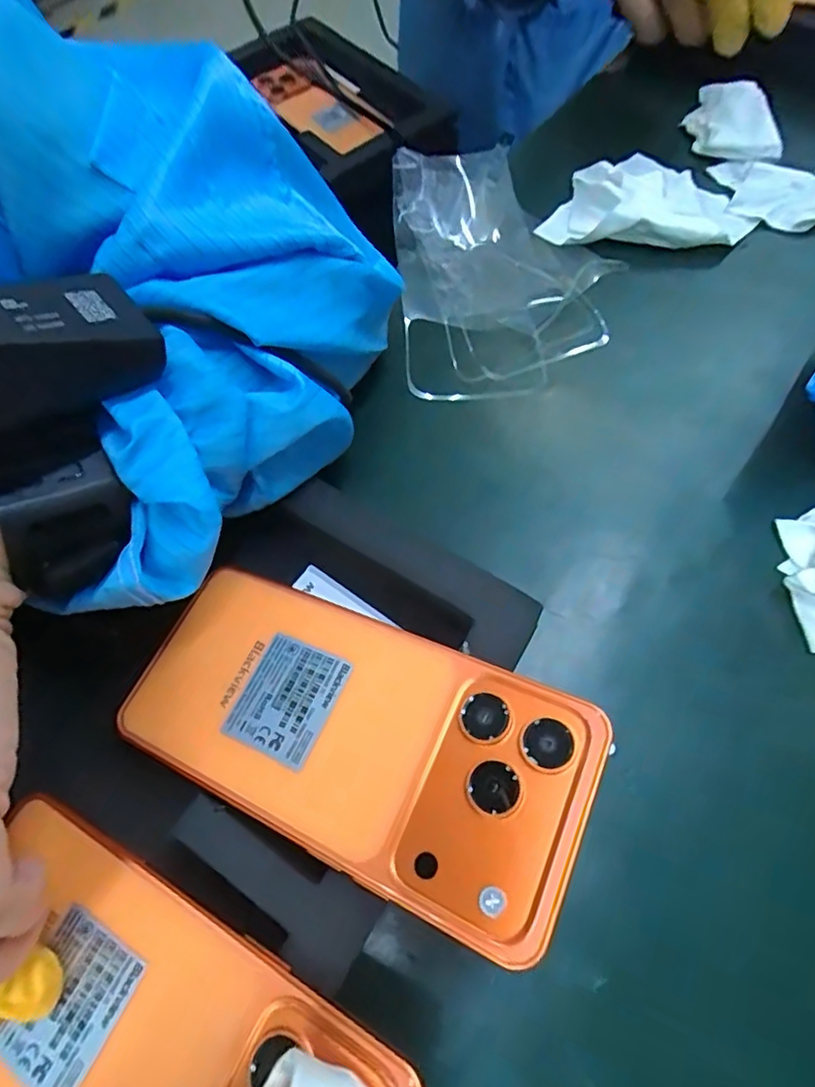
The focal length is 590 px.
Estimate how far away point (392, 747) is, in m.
0.197
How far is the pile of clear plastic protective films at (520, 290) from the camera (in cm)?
32.4
